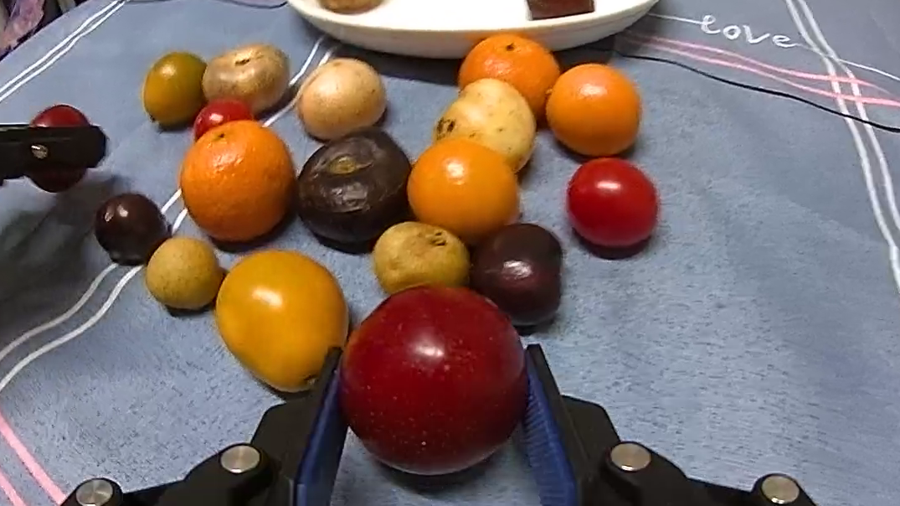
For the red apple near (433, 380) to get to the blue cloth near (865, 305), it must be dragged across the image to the right.
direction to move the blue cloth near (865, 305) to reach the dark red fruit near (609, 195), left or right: left
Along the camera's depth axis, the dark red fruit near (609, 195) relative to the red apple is farther.
